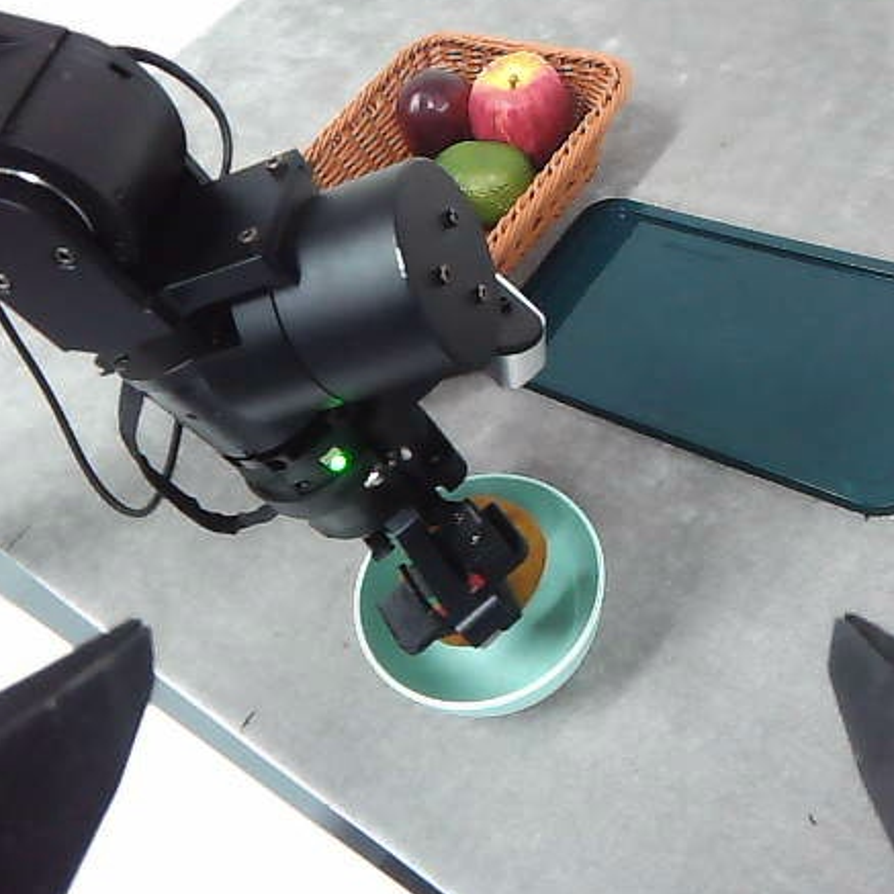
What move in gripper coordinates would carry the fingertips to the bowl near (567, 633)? The TCP reaches the bowl near (567, 633) after a tool-frame translation of 4 cm to the right, 18 cm down and 26 cm forward.
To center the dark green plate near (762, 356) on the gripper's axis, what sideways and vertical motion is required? The gripper should go 16 cm to the right and 8 cm down.
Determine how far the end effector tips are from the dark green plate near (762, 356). About 44 cm.
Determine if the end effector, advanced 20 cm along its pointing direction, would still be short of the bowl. Yes
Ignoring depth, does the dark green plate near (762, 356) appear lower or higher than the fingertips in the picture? In the picture, the dark green plate near (762, 356) appears higher than the fingertips.
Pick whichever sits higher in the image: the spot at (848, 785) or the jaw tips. In the image, the jaw tips appear higher than the spot at (848, 785).
